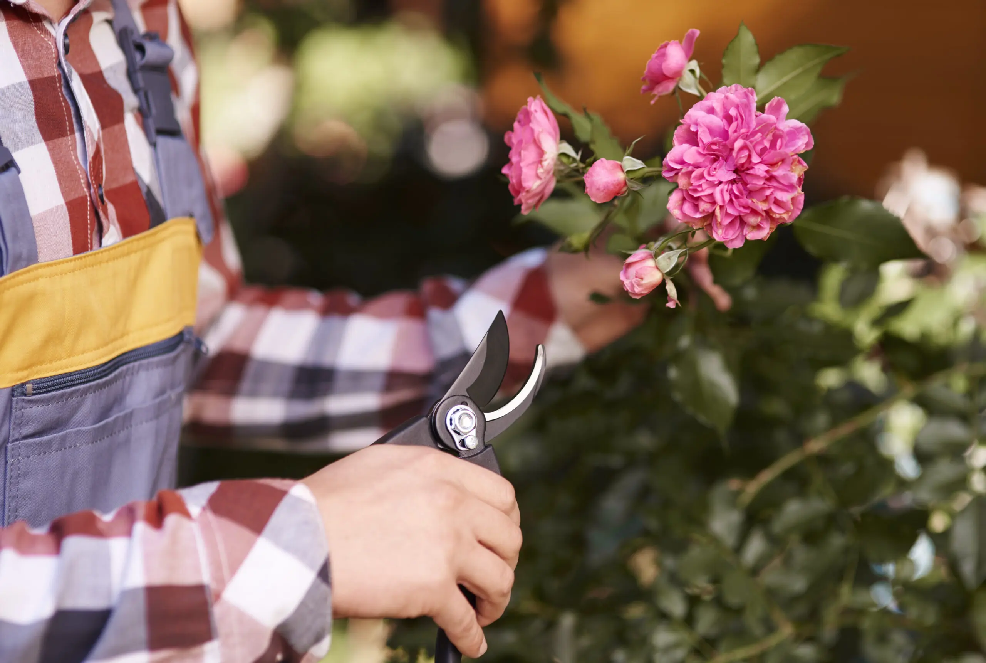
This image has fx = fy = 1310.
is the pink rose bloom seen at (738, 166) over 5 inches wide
nope
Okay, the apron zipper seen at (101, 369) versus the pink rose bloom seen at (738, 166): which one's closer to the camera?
the pink rose bloom
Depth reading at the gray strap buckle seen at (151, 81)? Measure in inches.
around 38.0 inches
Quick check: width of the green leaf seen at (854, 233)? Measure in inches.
around 1.6 inches
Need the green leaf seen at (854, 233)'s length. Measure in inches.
around 3.3 inches
